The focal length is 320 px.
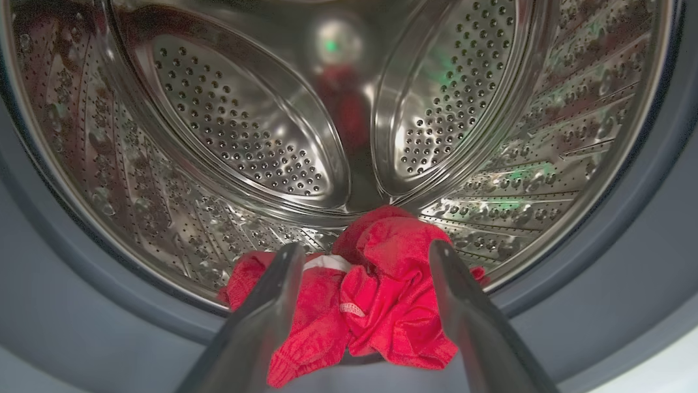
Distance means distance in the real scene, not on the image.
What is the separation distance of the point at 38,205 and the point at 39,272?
1.17 inches

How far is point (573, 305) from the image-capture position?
169mm

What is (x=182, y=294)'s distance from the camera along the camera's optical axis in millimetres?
214

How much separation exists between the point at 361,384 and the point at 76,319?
0.163 m

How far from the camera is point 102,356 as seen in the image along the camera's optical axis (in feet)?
0.491

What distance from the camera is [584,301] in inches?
6.49

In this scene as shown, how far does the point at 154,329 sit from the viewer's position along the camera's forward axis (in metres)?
0.182

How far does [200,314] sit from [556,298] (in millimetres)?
224

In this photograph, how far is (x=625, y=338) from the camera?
140 mm

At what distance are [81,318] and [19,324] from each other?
30 mm

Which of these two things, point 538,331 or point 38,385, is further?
point 538,331

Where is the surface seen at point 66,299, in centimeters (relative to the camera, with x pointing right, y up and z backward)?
(-12.7, -4.6, -14.4)

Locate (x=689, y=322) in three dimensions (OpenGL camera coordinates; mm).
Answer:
(141, -52, -118)

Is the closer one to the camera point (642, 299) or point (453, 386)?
point (642, 299)

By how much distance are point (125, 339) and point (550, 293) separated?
0.238 metres

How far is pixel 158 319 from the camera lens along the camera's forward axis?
189 mm

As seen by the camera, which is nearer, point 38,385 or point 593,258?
point 38,385

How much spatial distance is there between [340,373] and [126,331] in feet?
0.428

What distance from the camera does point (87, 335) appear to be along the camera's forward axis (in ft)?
0.482

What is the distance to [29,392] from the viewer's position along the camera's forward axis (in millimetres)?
115

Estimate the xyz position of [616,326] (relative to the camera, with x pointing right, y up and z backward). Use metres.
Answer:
(0.131, -0.063, -0.146)
